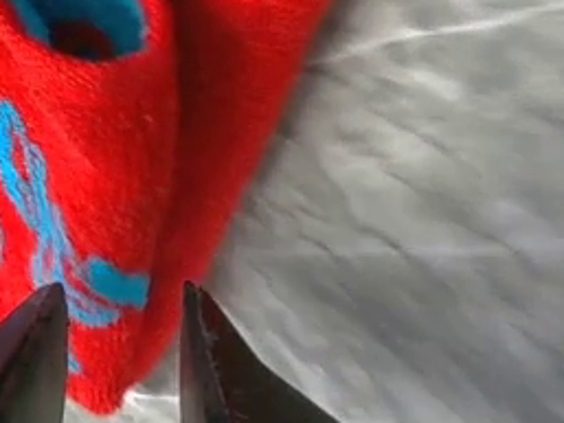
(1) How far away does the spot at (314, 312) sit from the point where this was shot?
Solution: approx. 16.3 cm
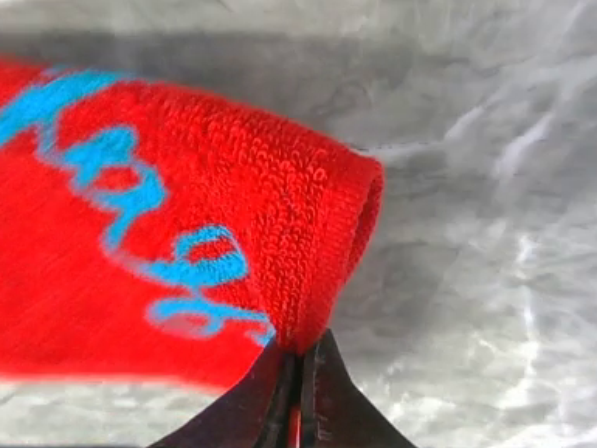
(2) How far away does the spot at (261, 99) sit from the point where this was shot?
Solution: approx. 14.8 cm
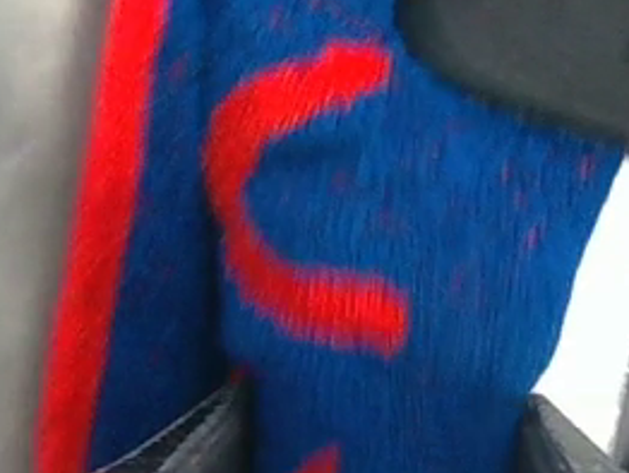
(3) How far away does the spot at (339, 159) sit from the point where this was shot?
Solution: approx. 12.6 cm
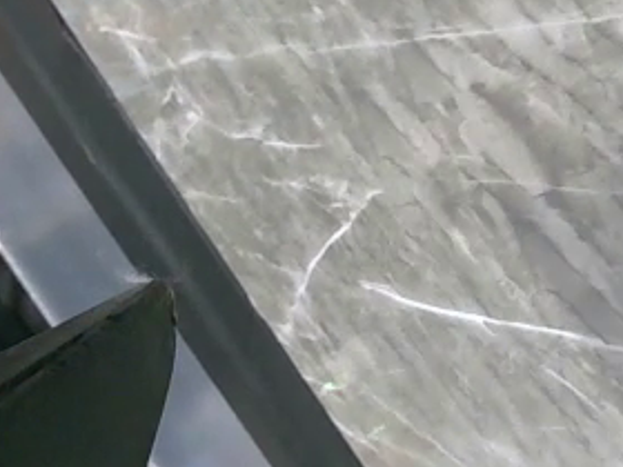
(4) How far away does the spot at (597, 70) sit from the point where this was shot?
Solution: approx. 15.1 cm
